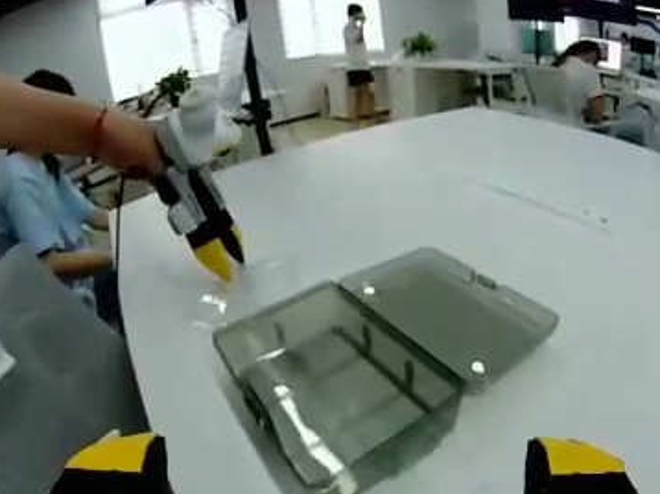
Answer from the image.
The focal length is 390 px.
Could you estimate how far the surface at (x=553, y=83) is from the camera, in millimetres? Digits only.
1755
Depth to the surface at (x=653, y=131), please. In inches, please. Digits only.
64.6
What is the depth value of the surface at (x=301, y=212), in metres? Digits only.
0.592
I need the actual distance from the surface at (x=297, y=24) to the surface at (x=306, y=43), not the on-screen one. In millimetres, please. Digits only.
299
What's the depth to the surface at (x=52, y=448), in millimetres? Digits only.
187
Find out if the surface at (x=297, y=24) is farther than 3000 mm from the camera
Yep.
